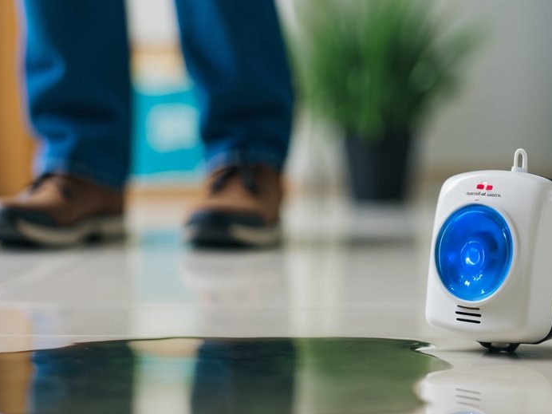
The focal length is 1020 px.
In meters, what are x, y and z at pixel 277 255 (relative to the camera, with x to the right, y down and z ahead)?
(0.00, 0.07, 1.41)

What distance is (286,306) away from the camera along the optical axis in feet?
3.23

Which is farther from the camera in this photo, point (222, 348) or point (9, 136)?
point (9, 136)

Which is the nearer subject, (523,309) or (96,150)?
(523,309)

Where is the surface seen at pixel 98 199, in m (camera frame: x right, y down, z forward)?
(-0.27, -0.01, 1.56)

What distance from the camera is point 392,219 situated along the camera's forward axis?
2.13 meters

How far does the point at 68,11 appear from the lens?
150 cm

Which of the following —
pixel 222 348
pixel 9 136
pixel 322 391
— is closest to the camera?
pixel 322 391

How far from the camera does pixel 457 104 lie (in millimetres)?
3250

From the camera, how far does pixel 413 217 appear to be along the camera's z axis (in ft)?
7.13

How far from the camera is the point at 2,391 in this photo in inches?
25.3

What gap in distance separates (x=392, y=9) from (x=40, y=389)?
7.28 ft

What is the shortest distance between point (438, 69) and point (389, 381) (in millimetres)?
2188

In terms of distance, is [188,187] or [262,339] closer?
[262,339]

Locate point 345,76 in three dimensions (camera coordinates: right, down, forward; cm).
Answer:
(19, -36, 276)

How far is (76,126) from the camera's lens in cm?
153

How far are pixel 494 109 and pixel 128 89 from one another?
74.7 inches

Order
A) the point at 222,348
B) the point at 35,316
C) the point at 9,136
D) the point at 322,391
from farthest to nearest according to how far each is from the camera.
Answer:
the point at 9,136 > the point at 35,316 > the point at 222,348 > the point at 322,391

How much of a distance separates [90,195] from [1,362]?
0.82m

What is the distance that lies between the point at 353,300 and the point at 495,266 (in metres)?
0.34

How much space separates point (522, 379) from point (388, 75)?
6.86 ft

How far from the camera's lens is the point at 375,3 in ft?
9.02

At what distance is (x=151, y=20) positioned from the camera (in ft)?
9.14
